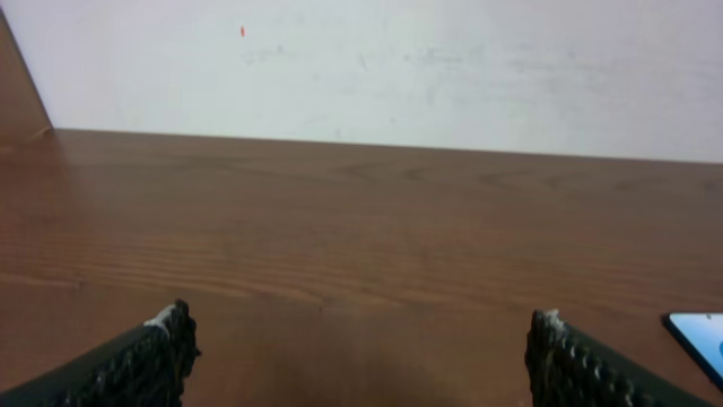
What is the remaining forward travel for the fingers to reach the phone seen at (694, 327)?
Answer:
15.3 cm
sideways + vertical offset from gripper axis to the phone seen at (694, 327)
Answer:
27.0 cm to the right, 14.9 cm down
